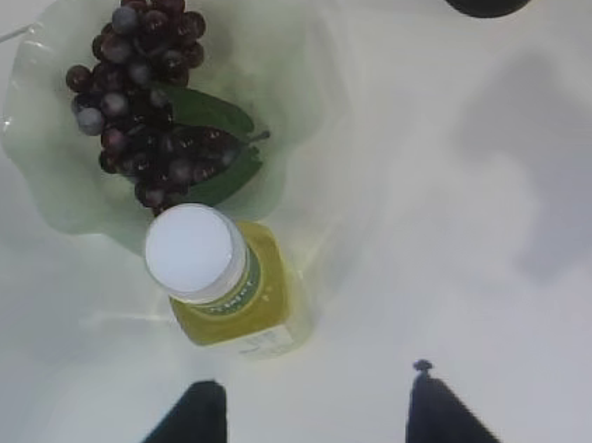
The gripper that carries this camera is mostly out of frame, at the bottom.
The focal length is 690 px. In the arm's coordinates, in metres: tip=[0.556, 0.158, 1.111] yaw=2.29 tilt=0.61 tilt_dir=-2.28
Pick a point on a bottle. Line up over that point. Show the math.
Bottle: pixel (233, 290)
Spot straight below the gripper: (361, 420)
Gap right in the image ≈ -0.051 m
Gap up in the image ≈ 0.055 m
Image right, in the arm's axes = (cos(yaw), sin(yaw)) = (cos(2.29), sin(2.29)) = (-0.659, 0.752)
Image up, in the arm's axes = (-sin(yaw), cos(yaw)) = (-0.752, -0.659)
Move = gap right × image right + gap up × image up = -0.051 × (-0.659, 0.752) + 0.055 × (-0.752, -0.659) = (-0.008, -0.075) m
Target = tip + move = (0.556, 0.158) + (-0.008, -0.075) = (0.548, 0.083) m
Length of the move = √((-0.008)² + (-0.075)²) = 0.075 m
Lined up to begin with (within 0.02 m)? 0.075 ≥ 0.02, so no
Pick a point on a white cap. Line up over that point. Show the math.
White cap: pixel (195, 250)
Spot straight below the gripper: (361, 420)
Gap right in the image ≈ -0.063 m
Gap up in the image ≈ 0.068 m
Image right, in the arm's axes = (cos(yaw), sin(yaw)) = (cos(2.29), sin(2.29)) = (-0.659, 0.752)
Image up, in the arm's axes = (-sin(yaw), cos(yaw)) = (-0.752, -0.659)
Move = gap right × image right + gap up × image up = -0.063 × (-0.659, 0.752) + 0.068 × (-0.752, -0.659) = (-0.010, -0.092) m
Target = tip + move = (0.556, 0.158) + (-0.010, -0.092) = (0.546, 0.066) m
Length of the move = √((-0.010)² + (-0.092)²) = 0.093 m
Lined up to begin with (within 0.02 m)? 0.093 ≥ 0.02, so no
